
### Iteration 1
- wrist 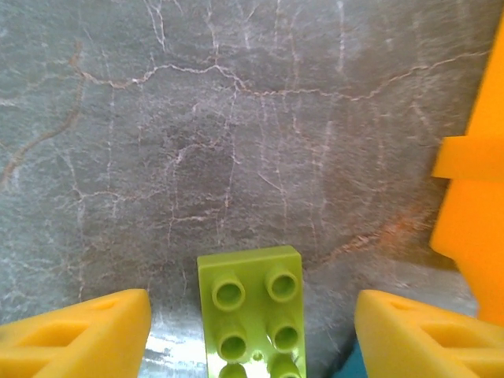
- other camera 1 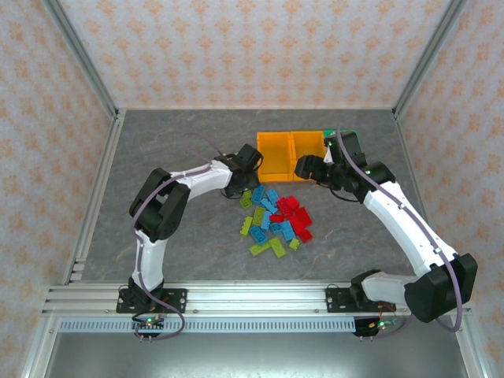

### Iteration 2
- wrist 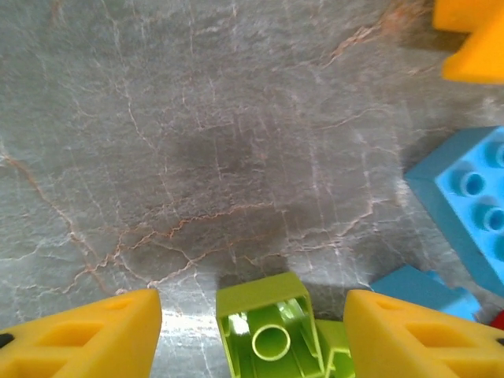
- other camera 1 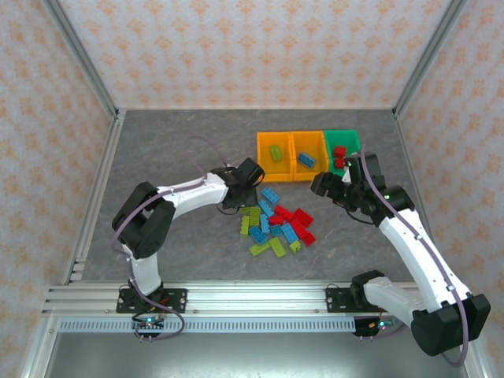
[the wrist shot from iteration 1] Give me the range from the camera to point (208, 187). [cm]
9.7 cm.

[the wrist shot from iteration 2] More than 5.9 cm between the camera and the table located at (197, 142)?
Yes.

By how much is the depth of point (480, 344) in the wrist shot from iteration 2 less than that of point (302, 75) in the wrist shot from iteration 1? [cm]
3.7 cm.

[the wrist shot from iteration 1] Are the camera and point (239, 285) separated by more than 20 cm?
No.

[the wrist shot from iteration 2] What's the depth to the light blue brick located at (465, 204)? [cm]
11.0 cm.

